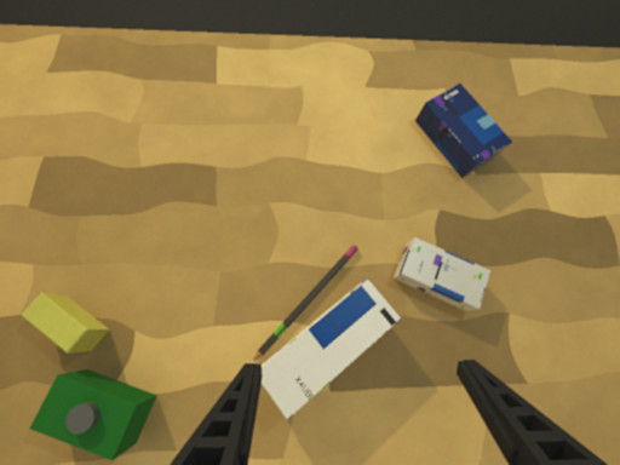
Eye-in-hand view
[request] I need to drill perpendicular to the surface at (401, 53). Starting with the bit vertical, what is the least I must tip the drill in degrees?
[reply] 0
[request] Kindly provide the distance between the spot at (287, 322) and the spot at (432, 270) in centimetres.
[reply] 14.5
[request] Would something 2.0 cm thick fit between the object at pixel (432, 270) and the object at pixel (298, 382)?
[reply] yes
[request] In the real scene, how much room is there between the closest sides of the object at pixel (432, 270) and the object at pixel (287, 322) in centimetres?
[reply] 4.4
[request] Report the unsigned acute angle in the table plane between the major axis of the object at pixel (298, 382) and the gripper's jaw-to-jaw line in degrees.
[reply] 38
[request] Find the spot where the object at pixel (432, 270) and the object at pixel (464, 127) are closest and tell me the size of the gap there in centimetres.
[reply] 9.8
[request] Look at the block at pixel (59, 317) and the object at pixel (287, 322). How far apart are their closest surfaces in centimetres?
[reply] 13.6
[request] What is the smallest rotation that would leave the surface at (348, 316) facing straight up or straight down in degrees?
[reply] 0
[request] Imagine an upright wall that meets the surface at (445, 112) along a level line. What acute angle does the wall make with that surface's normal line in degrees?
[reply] 1
